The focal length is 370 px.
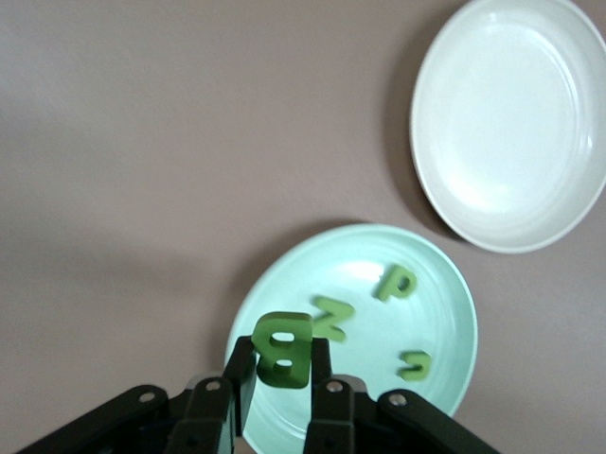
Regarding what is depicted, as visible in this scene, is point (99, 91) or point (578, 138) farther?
point (578, 138)

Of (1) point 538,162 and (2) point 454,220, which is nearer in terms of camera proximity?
(2) point 454,220

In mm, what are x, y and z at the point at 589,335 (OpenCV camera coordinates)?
(284, 104, 364)

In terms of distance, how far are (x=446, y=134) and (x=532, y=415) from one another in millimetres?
289

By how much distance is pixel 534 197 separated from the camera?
317 mm

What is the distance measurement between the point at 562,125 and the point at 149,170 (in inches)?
13.33

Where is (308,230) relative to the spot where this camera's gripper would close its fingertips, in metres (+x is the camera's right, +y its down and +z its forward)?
(0.012, -0.063, 0.107)

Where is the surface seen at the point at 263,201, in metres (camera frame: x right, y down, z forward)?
(-0.030, -0.021, 0.260)

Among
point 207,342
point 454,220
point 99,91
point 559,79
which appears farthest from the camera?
point 559,79

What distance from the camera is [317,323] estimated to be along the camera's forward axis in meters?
0.27

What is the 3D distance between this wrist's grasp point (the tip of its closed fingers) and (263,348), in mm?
28

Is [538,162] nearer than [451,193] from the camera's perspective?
No

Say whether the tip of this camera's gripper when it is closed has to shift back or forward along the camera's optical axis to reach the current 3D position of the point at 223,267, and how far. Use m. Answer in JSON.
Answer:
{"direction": "forward", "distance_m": 0.094}

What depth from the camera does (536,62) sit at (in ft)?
0.99

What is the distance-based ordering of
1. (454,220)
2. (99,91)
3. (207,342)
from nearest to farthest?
1. (99,91)
2. (207,342)
3. (454,220)

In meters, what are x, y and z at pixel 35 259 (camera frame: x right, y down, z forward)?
(-0.168, 0.018, 0.226)

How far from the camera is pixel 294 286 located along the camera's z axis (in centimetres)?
26.0

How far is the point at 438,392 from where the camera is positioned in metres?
0.30

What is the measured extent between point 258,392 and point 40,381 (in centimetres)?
14.1

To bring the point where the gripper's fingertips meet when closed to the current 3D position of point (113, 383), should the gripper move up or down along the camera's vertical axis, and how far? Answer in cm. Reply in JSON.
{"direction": "down", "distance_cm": 4.2}

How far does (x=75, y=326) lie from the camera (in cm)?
23.7

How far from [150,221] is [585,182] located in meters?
0.36

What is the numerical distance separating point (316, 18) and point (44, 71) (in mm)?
175

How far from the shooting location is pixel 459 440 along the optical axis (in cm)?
9.2

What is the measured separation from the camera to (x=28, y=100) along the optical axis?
215mm

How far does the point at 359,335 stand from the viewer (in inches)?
11.38

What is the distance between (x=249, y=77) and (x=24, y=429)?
274 millimetres
